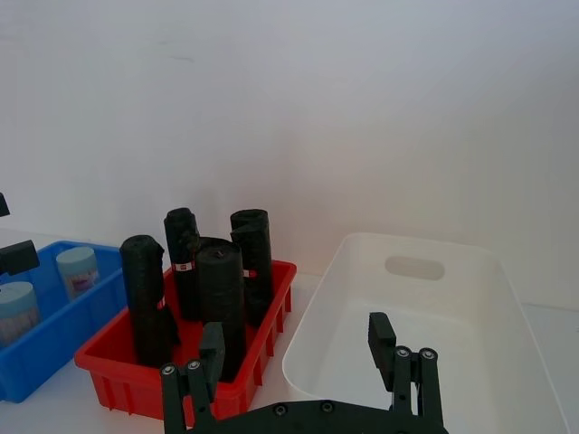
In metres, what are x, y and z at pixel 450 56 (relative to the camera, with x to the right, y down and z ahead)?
(0.207, -0.205, 0.450)

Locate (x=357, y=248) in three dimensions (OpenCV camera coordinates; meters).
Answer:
(0.100, 0.044, 0.509)

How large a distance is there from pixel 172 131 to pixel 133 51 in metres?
0.137

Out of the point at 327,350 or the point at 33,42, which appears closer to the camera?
the point at 327,350

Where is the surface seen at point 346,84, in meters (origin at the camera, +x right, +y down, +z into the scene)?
(0.081, -0.186, 0.498)

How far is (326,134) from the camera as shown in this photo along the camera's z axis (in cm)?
53.2

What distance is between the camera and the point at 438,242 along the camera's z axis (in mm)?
475

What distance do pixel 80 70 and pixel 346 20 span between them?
45.2 cm

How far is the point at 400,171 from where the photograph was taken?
521mm

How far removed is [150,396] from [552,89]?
57.3 cm

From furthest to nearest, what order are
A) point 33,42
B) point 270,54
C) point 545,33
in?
point 33,42 → point 270,54 → point 545,33

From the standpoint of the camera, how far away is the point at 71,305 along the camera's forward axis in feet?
1.401

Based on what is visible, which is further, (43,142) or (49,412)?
(43,142)

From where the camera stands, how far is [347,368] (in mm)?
422

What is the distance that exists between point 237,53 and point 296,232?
0.295 meters

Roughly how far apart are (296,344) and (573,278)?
0.448m

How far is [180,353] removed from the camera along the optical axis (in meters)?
0.446

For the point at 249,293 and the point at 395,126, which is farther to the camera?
the point at 395,126

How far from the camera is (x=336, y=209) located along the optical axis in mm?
572

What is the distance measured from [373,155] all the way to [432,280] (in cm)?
19.6

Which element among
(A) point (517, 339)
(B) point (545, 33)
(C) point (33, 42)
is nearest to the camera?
(A) point (517, 339)

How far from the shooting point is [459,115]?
0.471 m

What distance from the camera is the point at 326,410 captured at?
0.112 m
